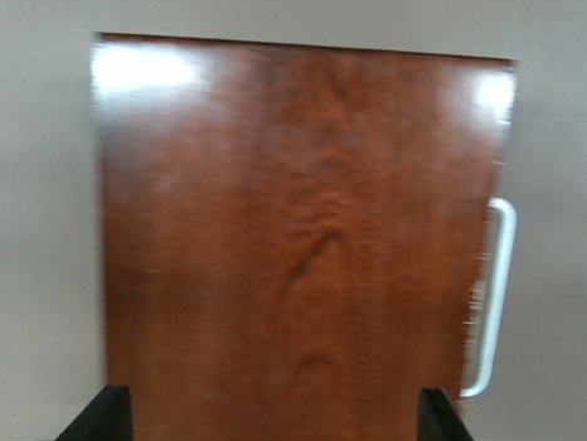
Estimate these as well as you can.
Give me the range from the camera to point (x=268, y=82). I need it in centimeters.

30.4

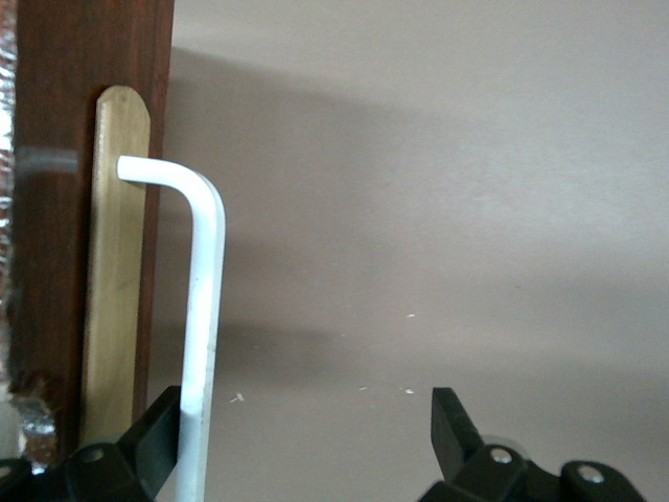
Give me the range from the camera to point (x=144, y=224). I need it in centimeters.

15.6

